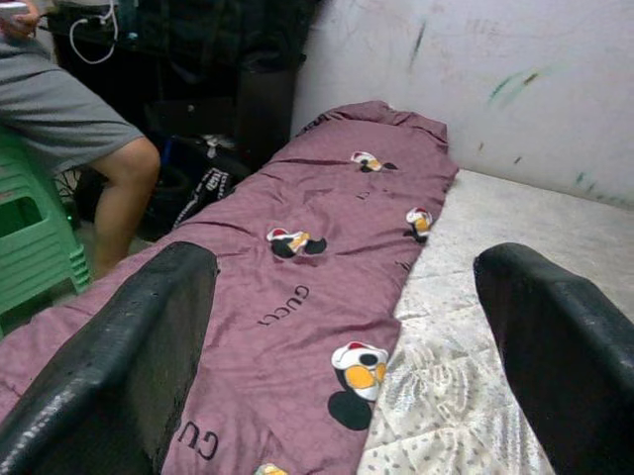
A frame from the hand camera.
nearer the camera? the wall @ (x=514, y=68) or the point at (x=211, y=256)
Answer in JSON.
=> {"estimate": "point at (x=211, y=256)"}
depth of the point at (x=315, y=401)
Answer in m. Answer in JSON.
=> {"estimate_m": 0.493}
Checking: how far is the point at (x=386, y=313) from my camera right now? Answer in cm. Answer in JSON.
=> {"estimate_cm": 64.2}
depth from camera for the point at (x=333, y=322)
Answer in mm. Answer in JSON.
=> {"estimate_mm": 605}
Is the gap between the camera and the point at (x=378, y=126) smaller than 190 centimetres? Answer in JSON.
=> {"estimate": true}
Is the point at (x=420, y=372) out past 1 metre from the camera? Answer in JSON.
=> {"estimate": false}
